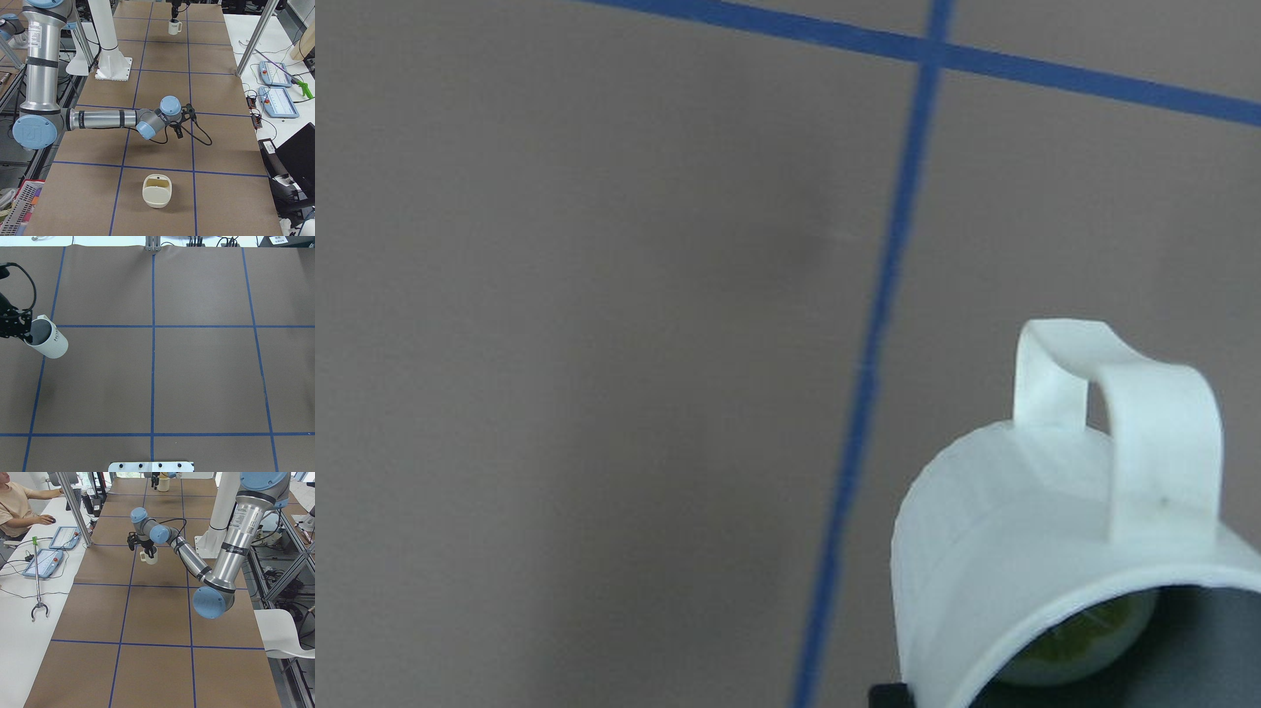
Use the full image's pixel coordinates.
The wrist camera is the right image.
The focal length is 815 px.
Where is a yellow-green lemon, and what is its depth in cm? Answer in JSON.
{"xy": [1081, 649], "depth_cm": 19.8}
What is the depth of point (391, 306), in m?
0.33
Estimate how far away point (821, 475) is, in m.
0.36
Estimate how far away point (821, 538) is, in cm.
36.5
